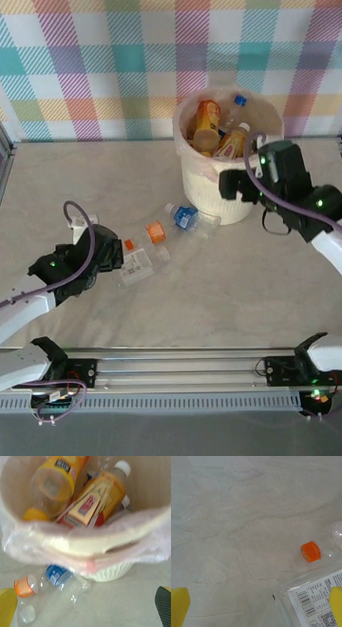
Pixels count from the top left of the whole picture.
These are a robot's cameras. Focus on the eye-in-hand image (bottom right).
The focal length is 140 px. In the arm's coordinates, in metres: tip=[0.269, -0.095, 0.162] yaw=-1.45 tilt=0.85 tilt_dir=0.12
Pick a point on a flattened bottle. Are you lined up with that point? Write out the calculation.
Flattened bottle: at (320, 599)
Going straight down, the gripper lands at: (259, 597)
Gap right in the image ≈ 0.078 m
Gap up in the image ≈ -0.003 m
Image right, in the arm's axes = (cos(yaw), sin(yaw)) = (cos(-1.45), sin(-1.45)) = (0.121, -0.993)
Image up, in the arm's axes = (-sin(yaw), cos(yaw)) = (0.993, 0.121)
Move = gap right × image right + gap up × image up = 0.078 × (0.121, -0.993) + (-0.003) × (0.993, 0.121) = (0.006, -0.078) m
New position = tip + move = (0.269, -0.095) + (0.006, -0.078) = (0.275, -0.173) m
Distance to move = √(0.006² + (-0.078)²) = 0.078 m
Lined up (within 0.02 m)? 0.078 ≥ 0.02, so no
